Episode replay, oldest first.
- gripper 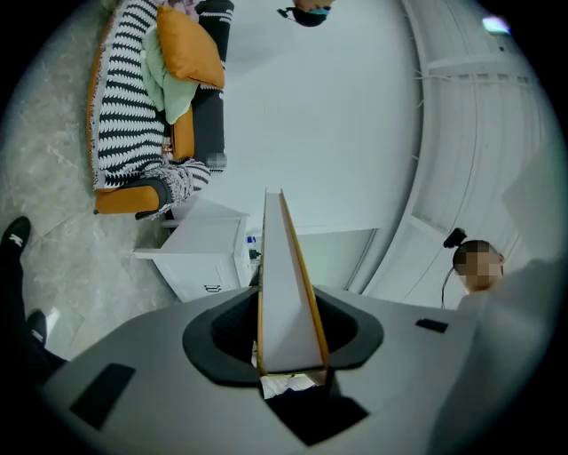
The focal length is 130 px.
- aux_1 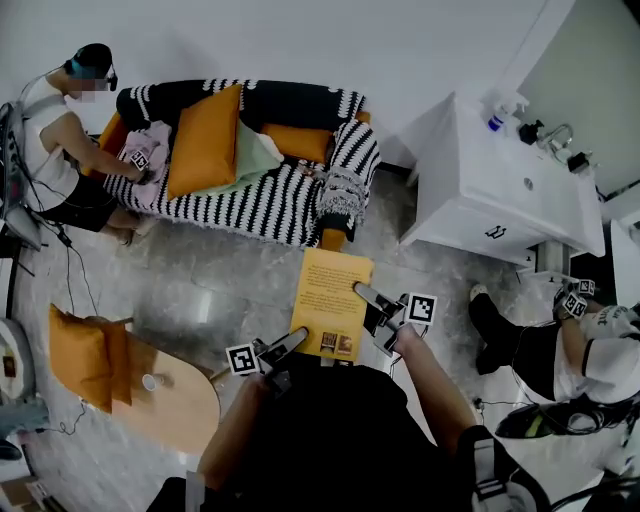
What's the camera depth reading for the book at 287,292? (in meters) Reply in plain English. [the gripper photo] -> The camera sees the book at 287,292 at a depth of 0.098 m.
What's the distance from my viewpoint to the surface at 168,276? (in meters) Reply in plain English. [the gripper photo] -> The estimated depth of the surface at 168,276 from the camera is 0.787 m.
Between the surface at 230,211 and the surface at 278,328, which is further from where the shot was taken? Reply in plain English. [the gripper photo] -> As for the surface at 278,328 and the surface at 230,211, the farther away is the surface at 230,211.
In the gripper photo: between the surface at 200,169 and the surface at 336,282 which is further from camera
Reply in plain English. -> When the surface at 200,169 and the surface at 336,282 are compared by camera distance, the farther is the surface at 336,282.
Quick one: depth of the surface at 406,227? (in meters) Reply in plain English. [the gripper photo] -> The surface at 406,227 appears at a camera distance of 1.421 m.
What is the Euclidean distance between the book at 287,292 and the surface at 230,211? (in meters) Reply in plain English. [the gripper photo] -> The real-world distance between the book at 287,292 and the surface at 230,211 is approximately 1.134 m.
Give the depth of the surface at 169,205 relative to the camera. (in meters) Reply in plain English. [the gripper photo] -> The distance between the lens and the surface at 169,205 is 0.439 m.
